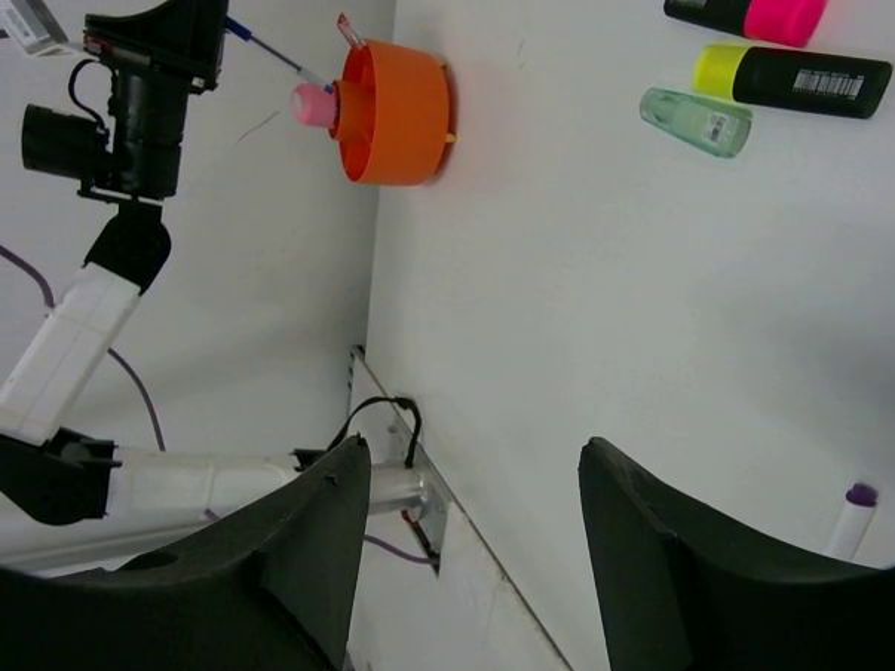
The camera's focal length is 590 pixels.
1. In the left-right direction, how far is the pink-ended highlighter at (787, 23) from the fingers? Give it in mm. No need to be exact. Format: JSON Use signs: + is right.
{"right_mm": 153}
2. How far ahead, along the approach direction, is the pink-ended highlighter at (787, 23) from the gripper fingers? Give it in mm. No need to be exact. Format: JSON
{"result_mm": 230}
